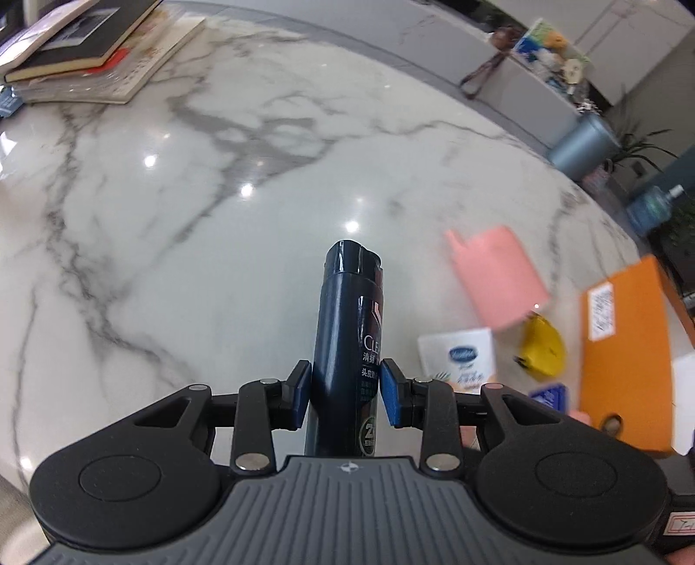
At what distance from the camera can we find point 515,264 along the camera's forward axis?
0.22 m

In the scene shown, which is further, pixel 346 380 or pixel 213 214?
pixel 213 214

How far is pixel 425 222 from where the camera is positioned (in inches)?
10.94

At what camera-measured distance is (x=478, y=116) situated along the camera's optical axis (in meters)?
0.42

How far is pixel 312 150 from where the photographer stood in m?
0.27

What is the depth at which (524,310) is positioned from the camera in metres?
0.21

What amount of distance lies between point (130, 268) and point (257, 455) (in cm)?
17.5

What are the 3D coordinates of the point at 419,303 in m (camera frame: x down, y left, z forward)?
(0.010, -0.054, 0.242)

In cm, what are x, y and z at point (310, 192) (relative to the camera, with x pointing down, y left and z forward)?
(-7.6, 3.0, 24.6)

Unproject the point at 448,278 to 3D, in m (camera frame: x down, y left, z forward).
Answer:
(-0.009, -0.083, 0.262)

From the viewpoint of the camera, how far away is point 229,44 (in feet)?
0.98

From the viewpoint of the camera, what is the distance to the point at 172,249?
0.19 meters

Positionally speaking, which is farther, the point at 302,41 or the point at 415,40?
the point at 415,40

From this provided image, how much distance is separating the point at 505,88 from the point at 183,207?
5.632 ft

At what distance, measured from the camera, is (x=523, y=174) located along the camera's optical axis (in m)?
0.39

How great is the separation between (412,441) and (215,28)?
1.712ft

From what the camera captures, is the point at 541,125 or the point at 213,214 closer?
the point at 213,214

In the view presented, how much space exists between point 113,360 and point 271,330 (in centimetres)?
10.4

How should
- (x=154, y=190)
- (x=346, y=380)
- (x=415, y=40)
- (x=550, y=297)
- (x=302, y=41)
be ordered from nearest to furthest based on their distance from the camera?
1. (x=346, y=380)
2. (x=154, y=190)
3. (x=550, y=297)
4. (x=302, y=41)
5. (x=415, y=40)

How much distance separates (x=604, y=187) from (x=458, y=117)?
2236mm

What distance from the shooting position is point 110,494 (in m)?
0.04

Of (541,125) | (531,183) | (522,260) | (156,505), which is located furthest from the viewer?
(541,125)

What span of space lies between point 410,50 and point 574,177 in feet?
3.59
